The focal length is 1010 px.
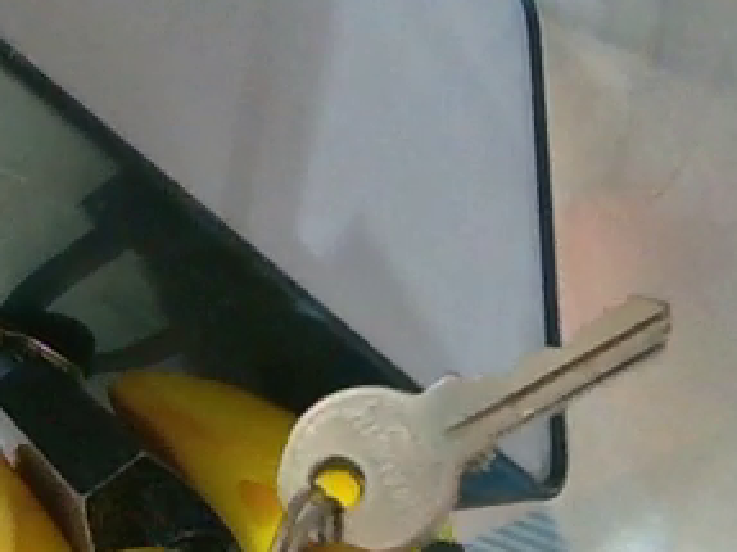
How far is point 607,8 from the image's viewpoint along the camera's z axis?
0.20 meters

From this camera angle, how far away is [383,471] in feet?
0.31

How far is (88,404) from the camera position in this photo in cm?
10.1

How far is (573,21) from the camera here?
219 millimetres

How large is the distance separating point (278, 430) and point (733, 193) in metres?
0.11

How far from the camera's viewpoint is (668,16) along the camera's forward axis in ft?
0.58

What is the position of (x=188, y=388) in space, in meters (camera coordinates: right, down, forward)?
(-0.020, 0.013, 0.113)

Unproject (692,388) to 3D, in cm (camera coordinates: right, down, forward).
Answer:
(7.7, 2.7, 26.0)

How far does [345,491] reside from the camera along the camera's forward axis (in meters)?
0.10

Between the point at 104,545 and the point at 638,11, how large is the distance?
141mm

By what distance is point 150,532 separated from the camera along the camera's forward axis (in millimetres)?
91

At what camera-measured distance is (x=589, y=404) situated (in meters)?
0.38

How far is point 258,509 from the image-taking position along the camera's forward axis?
4.15 inches

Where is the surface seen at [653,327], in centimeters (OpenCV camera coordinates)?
(2.3, 0.4, 8.8)
